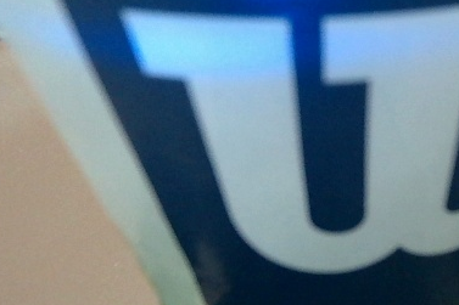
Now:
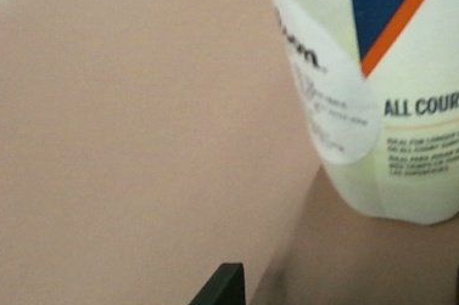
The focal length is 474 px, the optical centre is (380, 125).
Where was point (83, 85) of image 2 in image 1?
[82, 219]
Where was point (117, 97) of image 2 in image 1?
[109, 246]
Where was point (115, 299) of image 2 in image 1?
out of view
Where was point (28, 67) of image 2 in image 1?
[39, 180]
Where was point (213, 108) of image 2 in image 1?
hidden
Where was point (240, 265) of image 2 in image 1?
on the gripper
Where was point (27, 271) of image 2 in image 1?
out of view
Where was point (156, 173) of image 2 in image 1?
out of view
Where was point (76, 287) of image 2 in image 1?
out of view
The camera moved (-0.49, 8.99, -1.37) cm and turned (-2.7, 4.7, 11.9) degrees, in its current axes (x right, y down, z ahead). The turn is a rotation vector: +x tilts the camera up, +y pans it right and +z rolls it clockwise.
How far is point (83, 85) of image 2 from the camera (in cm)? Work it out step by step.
In image 1: (82, 219)
Lens distortion: small
Without the rotation = (82, 219) rotated by (2.7, -4.7, -11.9) degrees = (54, 267)
Parallax in y = 267 − 85 = 182 px
Pixels from centre = 267 − 125 = 142 px
Depth = (focal length × move down − pixels from centre × move ahead) / parallax = (474 × 8.99 − 142 × (-1.37)) / 182 = (4261.26 − (-194.54)) / 182 = 4455.8 / 182 = 24.5 cm
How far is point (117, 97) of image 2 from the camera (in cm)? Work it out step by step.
In image 1: (109, 246)
Lens distortion: small
Without the rotation = (109, 246) rotated by (2.7, -4.7, -11.9) degrees = (90, 287)
Parallax in y = 287 − 97 = 190 px
Pixels from centre = 287 − 125 = 162 px
Depth = (focal length × move down − pixels from centre × move ahead) / parallax = (474 × 8.99 − 162 × (-1.37)) / 190 = (4261.26 − (-221.94)) / 190 = 4483.2 / 190 = 23.6 cm
